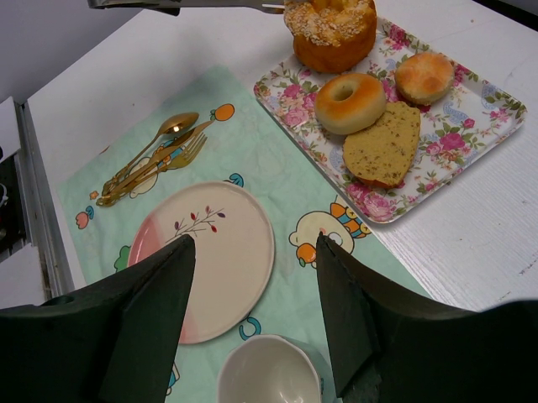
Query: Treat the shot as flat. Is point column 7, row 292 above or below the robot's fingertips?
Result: Below.
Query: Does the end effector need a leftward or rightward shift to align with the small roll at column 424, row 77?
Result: Right.
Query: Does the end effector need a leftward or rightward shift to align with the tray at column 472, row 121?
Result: Right.
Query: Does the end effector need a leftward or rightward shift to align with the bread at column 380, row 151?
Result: Right.
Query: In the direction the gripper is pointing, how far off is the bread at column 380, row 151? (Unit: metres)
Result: Roughly 0.208 m.
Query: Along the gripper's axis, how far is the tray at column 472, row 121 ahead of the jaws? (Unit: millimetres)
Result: Roughly 239 mm.
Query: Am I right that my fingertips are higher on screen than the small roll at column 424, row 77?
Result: No.
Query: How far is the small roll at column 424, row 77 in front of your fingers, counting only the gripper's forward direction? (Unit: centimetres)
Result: Roughly 27.9 cm.
